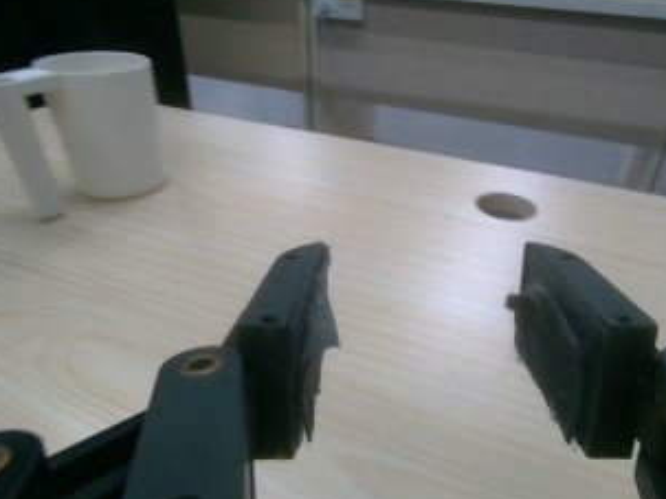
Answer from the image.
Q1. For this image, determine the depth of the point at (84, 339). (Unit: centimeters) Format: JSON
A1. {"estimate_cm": 26.2}

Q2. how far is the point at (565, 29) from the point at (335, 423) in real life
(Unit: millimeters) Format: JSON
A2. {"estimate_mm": 1466}

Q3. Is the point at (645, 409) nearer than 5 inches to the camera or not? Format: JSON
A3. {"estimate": true}

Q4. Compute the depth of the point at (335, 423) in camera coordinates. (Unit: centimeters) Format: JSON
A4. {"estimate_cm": 21.3}

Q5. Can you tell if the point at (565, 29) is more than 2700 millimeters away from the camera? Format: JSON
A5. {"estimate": false}

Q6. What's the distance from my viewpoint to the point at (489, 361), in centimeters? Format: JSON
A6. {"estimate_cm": 24.0}

